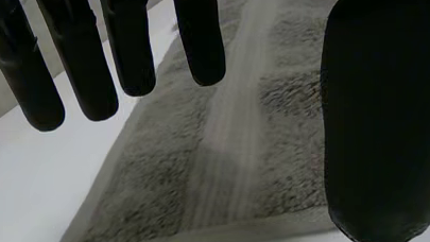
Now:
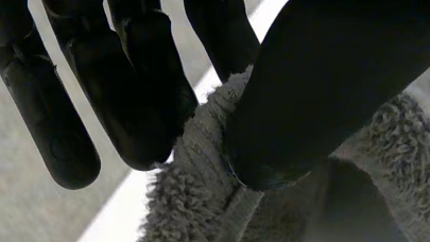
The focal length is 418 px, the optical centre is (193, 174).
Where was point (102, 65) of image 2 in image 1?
moved
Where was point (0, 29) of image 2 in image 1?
on the gripper
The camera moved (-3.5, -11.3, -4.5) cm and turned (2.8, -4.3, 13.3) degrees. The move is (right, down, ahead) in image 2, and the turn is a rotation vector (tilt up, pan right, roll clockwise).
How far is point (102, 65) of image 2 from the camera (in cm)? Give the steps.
Same point in image 1: it moved, so can't triangulate
Depth by eye ≈ 12.8 cm
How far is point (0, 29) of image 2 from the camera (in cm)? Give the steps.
Same point in image 1: it moves with the camera, so can't triangulate
Depth by eye ≈ 11.6 cm
